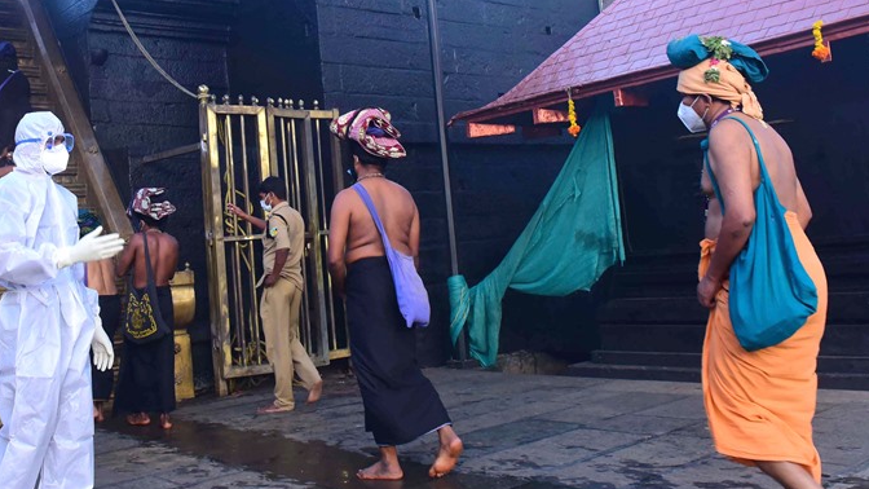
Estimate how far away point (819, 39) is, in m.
5.871
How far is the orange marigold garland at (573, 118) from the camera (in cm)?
734.8
